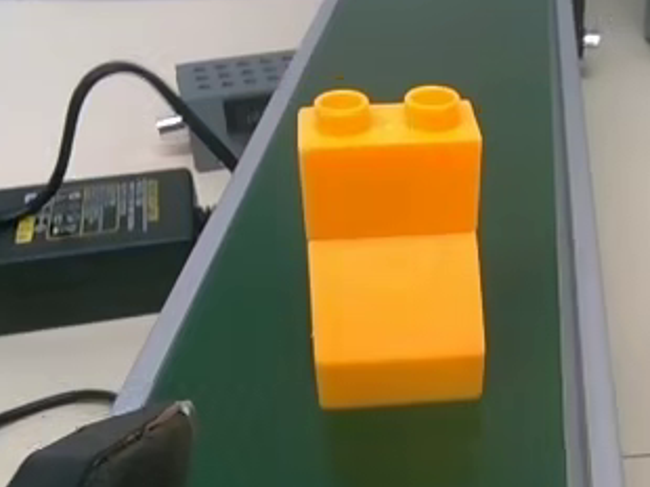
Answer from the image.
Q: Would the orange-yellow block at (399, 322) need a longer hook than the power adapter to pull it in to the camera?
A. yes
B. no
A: B
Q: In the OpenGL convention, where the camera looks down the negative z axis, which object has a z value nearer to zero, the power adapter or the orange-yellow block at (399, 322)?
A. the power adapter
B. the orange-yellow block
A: B
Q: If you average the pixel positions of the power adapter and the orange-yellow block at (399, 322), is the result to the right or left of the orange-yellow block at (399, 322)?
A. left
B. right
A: A
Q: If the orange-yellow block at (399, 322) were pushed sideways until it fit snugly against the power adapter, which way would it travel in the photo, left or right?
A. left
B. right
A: A
